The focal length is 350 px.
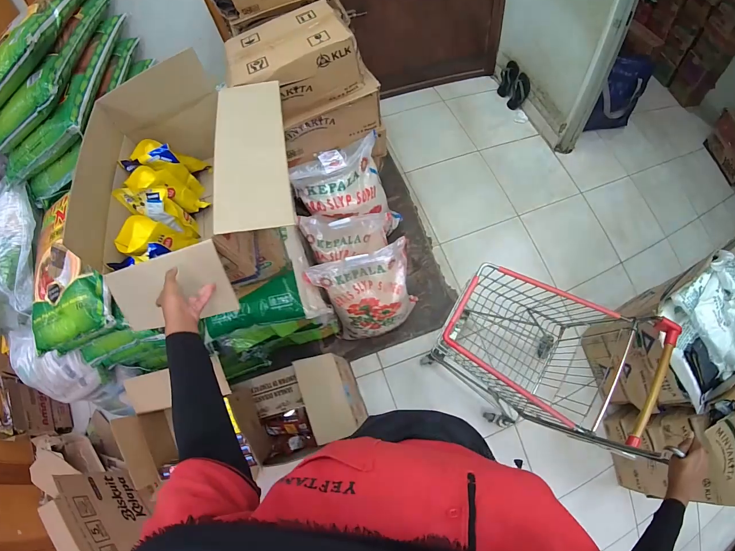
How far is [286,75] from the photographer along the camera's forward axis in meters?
0.795

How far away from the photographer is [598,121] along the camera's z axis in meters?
1.569

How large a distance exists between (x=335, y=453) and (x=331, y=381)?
741 mm

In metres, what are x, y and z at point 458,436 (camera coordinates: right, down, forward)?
(0.123, 0.221, 0.434)

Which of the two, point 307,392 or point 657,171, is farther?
point 657,171

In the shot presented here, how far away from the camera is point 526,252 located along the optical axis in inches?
56.96

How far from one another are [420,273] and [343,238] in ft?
1.506

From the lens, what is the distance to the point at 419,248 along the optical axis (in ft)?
4.957

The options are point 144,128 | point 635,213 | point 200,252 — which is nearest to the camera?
point 200,252

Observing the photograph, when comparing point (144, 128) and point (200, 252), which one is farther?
point (144, 128)

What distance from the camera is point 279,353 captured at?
54.17 inches

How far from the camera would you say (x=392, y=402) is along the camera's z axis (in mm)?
1323

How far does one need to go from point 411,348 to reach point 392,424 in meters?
0.885

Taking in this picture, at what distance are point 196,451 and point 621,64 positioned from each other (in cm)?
244.6

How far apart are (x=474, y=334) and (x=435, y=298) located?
46.1 cm

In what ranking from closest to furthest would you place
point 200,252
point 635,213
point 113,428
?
point 200,252 < point 113,428 < point 635,213

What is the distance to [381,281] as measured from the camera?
3.677 feet

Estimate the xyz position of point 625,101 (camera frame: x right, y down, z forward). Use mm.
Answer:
(1537, -1021, 1477)

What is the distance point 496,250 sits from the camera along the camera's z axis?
4.836 feet

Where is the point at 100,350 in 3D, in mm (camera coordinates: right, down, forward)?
(-767, 221, 779)

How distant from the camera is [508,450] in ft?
3.995

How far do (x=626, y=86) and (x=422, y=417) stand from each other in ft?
7.142
